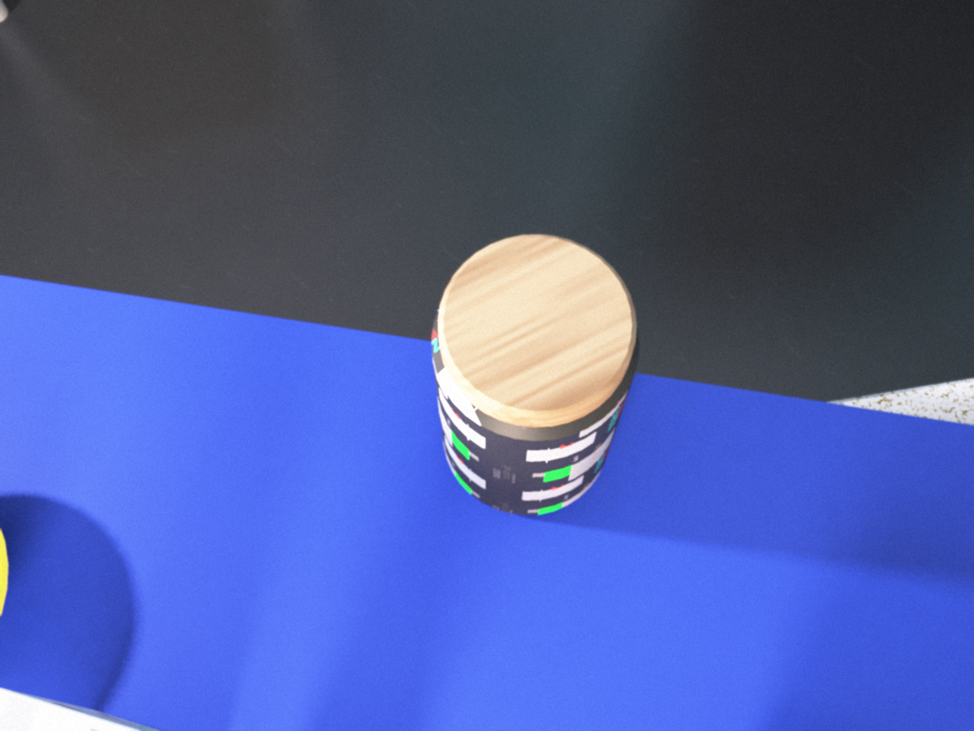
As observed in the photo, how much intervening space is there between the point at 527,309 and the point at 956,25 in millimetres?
1331

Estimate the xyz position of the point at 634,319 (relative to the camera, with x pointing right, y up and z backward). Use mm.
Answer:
(55, 17, -438)

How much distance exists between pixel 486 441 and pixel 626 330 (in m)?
0.071

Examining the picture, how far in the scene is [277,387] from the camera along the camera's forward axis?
0.583 metres

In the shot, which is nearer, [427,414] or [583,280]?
[583,280]

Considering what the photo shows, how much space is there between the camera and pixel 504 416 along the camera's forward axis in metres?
0.430

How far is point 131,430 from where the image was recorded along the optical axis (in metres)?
0.575

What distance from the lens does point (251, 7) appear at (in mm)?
1554

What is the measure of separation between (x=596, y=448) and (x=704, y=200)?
1.021 metres

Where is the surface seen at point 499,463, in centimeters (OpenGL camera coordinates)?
(0.5, -4.0, -47.9)

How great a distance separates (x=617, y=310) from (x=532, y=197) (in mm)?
1033

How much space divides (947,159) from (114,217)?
41.19 inches

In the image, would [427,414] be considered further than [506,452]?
Yes

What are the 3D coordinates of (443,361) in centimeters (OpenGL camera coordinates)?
(-1.7, 0.1, -44.3)

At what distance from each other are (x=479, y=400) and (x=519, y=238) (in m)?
0.067

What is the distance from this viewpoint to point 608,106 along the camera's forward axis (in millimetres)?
1499

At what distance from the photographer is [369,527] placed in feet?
1.831

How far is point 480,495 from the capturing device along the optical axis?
1.789 feet

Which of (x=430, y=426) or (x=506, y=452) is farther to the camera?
(x=430, y=426)

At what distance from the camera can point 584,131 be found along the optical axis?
4.877ft

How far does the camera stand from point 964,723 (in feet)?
1.726
